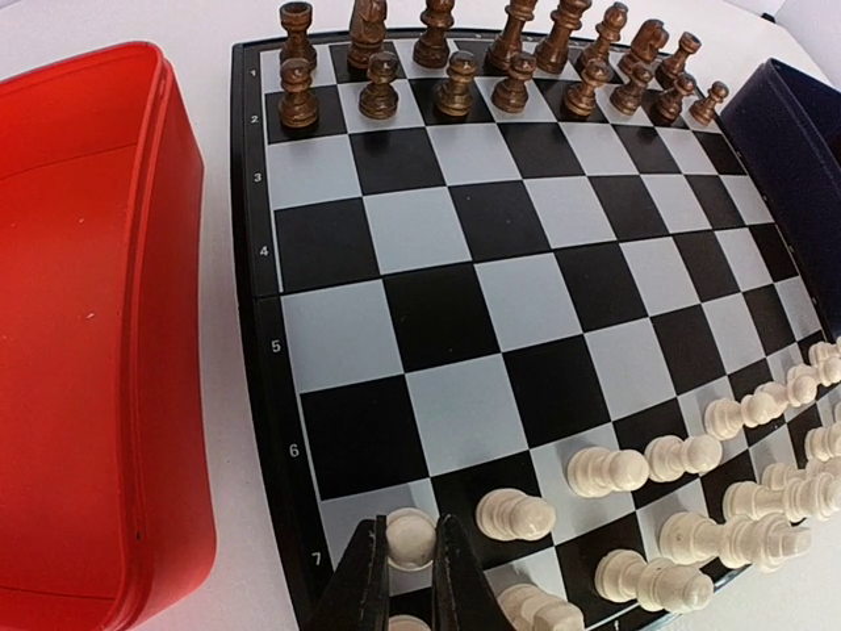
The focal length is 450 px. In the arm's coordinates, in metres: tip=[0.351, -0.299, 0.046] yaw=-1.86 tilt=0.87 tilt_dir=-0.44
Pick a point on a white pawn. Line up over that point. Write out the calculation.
White pawn: at (666, 585)
Spot straight below the gripper: (405, 538)
Offset right in the image ≈ 0.064 m
Offset up in the image ≈ -0.019 m
Image right, in the arm's axes = (cos(yaw), sin(yaw)) = (cos(-1.86), sin(-1.86)) = (-0.285, -0.958)
Image up, in the arm's axes = (-sin(yaw), cos(yaw)) = (0.958, -0.285)
Move = offset right × image right + offset up × image up = 0.064 × (-0.285, -0.958) + (-0.019) × (0.958, -0.285) = (-0.036, -0.056) m
Target = tip + move = (0.351, -0.299) + (-0.036, -0.056) = (0.315, -0.355) m
Length of the move = √((-0.036)² + (-0.056)²) = 0.067 m
Lined up before moving (within 0.02 m)? 0.067 ≥ 0.02, so no
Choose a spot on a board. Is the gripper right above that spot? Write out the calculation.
Board: at (492, 295)
Spot straight below the gripper: (405, 538)
Offset right in the image ≈ 0.031 m
Offset up in the image ≈ 0.074 m
Image right, in the arm's axes = (cos(yaw), sin(yaw)) = (cos(-1.86), sin(-1.86)) = (-0.285, -0.958)
Image up, in the arm's axes = (-sin(yaw), cos(yaw)) = (0.958, -0.285)
Move = offset right × image right + offset up × image up = 0.031 × (-0.285, -0.958) + 0.074 × (0.958, -0.285) = (0.062, -0.051) m
Target = tip + move = (0.351, -0.299) + (0.062, -0.051) = (0.413, -0.350) m
Length of the move = √(0.062² + (-0.051)²) = 0.080 m
Lined up (within 0.02 m)? 0.080 ≥ 0.02, so no
